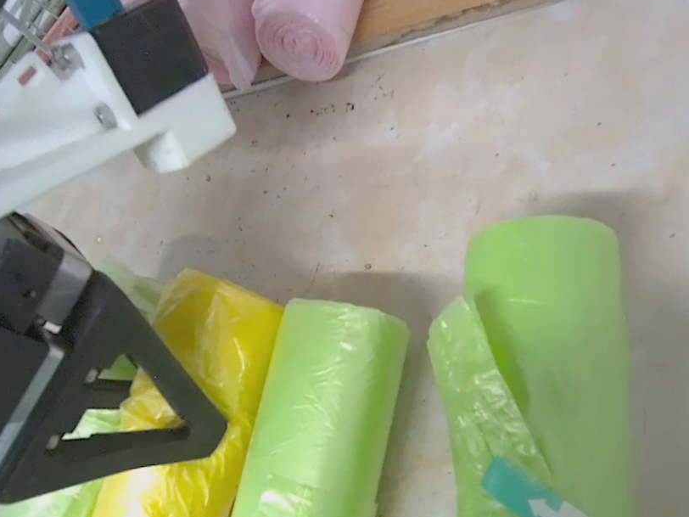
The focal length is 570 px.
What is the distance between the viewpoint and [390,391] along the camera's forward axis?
0.655ft

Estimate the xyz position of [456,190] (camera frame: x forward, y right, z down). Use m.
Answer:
(0.242, 0.048, -0.025)

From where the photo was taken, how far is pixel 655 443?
173 mm

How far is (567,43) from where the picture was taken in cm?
23.9

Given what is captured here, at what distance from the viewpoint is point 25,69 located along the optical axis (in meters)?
0.173

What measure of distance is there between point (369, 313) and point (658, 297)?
9.7 cm

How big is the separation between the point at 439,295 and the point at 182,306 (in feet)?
0.333

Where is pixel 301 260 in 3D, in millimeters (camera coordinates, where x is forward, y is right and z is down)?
(273, -20, 2)

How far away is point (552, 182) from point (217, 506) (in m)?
0.171

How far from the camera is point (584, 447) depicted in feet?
0.472

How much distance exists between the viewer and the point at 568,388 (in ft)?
0.489

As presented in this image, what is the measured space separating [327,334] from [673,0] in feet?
0.579

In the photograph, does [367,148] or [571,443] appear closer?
[571,443]

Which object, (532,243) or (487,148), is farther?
(487,148)

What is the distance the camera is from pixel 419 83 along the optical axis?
0.273 metres

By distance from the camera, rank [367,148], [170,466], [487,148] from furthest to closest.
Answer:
[367,148] → [487,148] → [170,466]

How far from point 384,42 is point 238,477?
0.199m

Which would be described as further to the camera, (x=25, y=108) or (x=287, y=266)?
(x=287, y=266)

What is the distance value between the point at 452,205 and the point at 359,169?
0.176 ft

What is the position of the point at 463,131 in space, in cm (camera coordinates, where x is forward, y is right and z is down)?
(25.1, 5.2, -5.0)

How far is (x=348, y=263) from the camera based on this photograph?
0.849 ft

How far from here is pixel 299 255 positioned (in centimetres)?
27.5

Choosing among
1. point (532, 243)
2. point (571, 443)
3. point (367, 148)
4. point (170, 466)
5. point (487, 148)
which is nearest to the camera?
point (571, 443)
